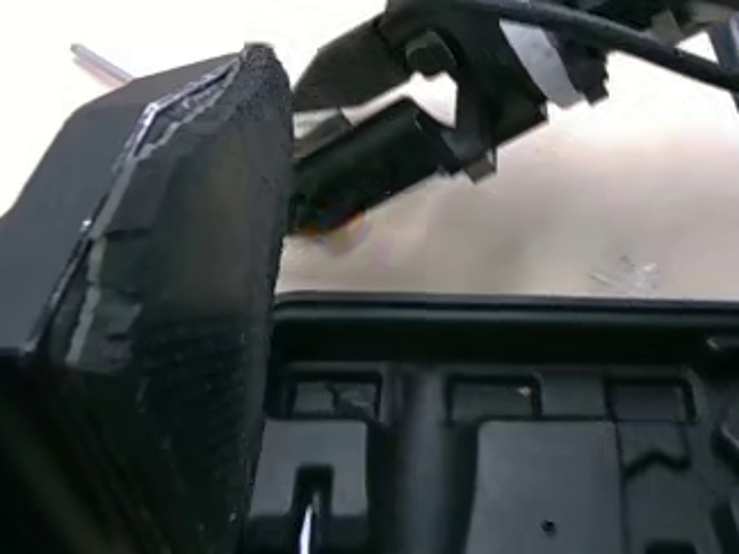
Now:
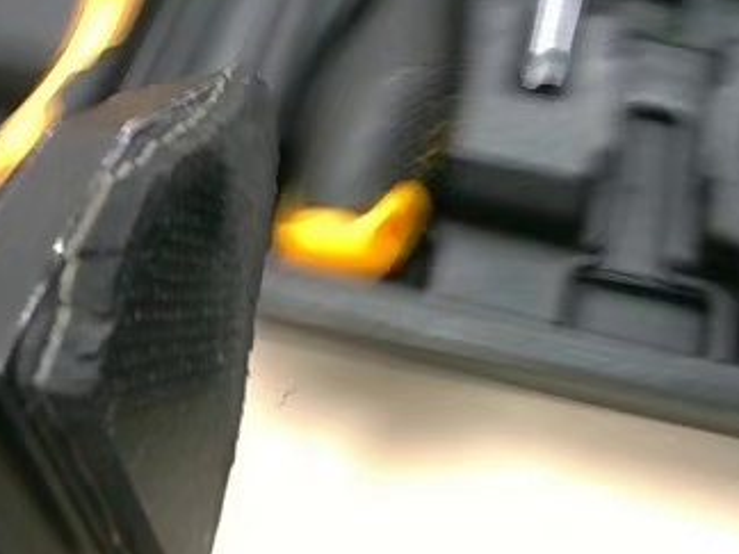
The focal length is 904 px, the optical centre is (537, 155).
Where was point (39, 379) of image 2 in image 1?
on the gripper
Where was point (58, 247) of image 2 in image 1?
on the gripper
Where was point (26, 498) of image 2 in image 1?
on the gripper
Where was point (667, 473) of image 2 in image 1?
out of view
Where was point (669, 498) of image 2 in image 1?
out of view
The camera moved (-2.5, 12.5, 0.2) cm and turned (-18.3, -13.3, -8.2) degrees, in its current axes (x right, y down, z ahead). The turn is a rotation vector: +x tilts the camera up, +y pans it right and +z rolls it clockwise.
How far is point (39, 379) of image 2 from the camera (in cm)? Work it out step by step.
In image 1: it moves with the camera, so can't triangulate
Estimated depth ≈ 5.4 cm
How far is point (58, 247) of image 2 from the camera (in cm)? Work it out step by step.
In image 1: it moves with the camera, so can't triangulate
Estimated depth ≈ 6.0 cm
